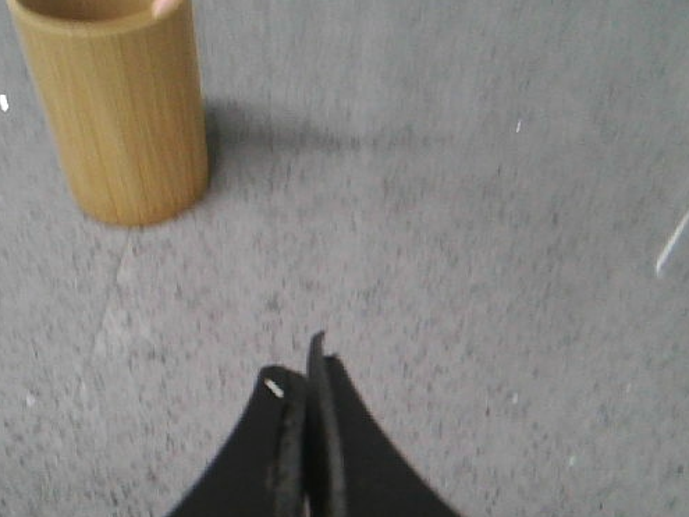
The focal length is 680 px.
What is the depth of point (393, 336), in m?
0.338
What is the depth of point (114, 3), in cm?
35.7
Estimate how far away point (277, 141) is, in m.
0.431
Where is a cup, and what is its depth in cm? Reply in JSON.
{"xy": [114, 68], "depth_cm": 30.2}
